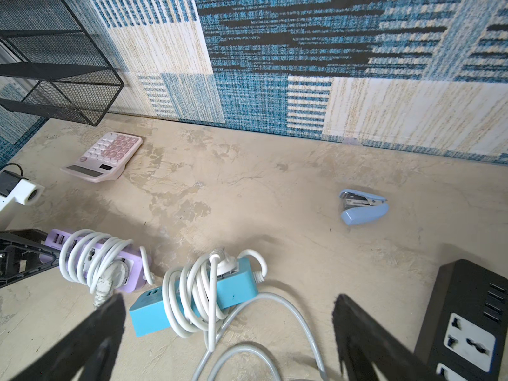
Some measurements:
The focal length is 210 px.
After a quarter turn clockwise, is the light blue stapler above or below the black power strip?
Above

In a horizontally flipped copy of this photo, is the black power strip to the right or left of the light blue stapler?
Left

